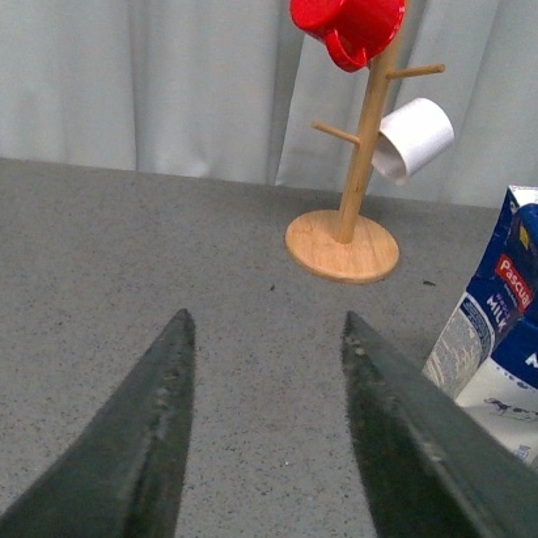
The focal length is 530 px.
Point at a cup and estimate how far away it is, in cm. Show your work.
Position in the image: (415, 132)
Edges: (374, 168), (442, 110)
Apparent span = sqrt((442 - 374)^2 + (168 - 110)^2) = 89 px
Actual span: about 9.1 cm
Depth = focal length * actual span / apparent span = 530 * 9.1 / 89 = 54.2 cm
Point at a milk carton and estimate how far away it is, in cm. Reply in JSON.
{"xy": [511, 348], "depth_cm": 31.8}
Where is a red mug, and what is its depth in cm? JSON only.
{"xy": [342, 4], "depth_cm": 39.9}
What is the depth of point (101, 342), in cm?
46.9
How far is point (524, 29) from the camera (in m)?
0.590
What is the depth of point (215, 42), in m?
0.631
